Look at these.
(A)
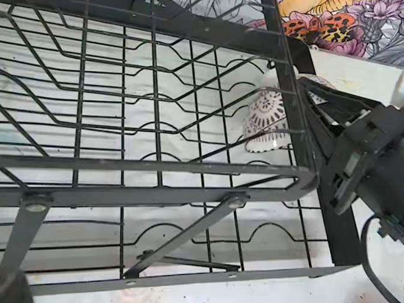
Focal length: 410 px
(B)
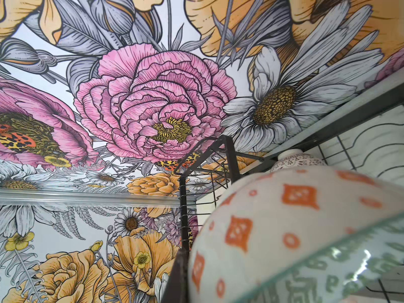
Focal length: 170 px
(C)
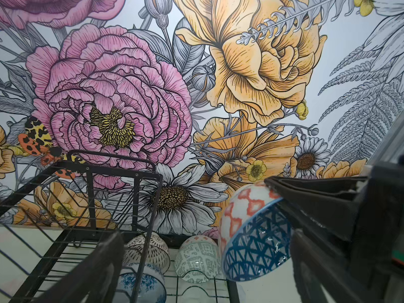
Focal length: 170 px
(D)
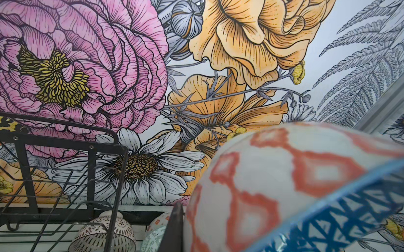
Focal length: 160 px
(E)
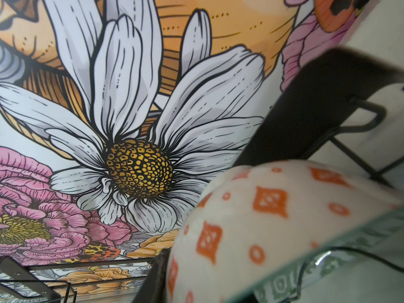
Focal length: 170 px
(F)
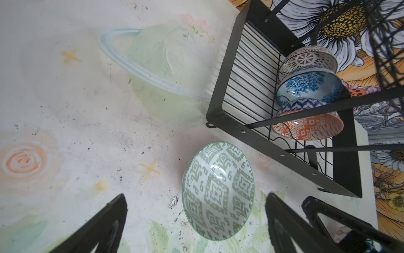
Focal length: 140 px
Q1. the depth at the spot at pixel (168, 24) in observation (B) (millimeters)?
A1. 219 mm

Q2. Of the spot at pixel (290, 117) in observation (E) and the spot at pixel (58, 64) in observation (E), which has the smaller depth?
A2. the spot at pixel (290, 117) in observation (E)

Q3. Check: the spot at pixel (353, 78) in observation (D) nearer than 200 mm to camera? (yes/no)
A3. no

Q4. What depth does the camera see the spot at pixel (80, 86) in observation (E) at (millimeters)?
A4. 131 mm

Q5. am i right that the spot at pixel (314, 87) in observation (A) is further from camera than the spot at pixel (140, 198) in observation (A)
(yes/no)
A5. yes

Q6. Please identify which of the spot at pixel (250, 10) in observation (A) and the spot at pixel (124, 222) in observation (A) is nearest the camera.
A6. the spot at pixel (124, 222) in observation (A)

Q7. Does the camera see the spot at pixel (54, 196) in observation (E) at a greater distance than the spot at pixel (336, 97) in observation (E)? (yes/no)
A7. yes

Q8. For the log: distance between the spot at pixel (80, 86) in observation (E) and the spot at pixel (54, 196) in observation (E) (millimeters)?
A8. 157 mm

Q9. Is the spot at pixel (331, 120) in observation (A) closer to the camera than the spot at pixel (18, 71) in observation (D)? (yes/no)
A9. no

